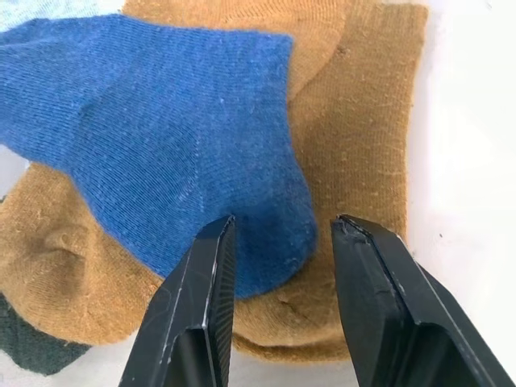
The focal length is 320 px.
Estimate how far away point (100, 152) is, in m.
0.105
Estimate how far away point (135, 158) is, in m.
0.104
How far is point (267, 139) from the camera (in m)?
0.103
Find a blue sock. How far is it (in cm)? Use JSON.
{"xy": [162, 120], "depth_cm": 10.7}
